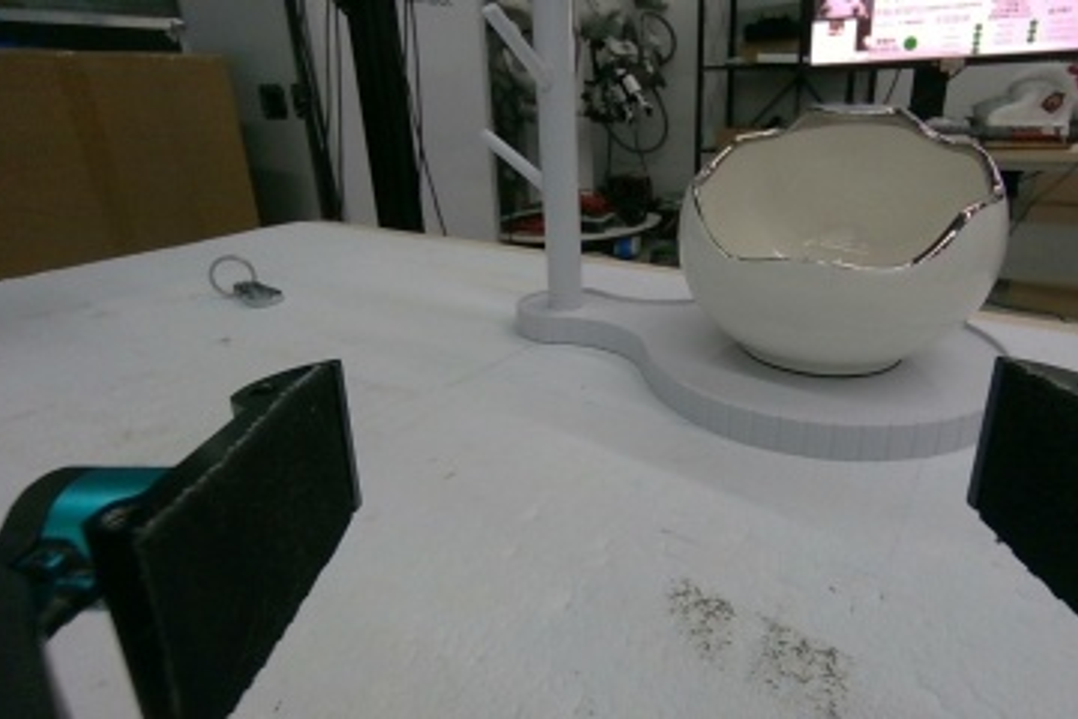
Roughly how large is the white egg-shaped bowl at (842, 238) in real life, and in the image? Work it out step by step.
Physical size ≈ 12.3 cm
Opposite edges: (681, 241), (1004, 241)
Size in pixels = 1004 - 681 = 323 px
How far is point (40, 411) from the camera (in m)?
0.306
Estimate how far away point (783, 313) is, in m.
0.253
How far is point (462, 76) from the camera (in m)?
2.447
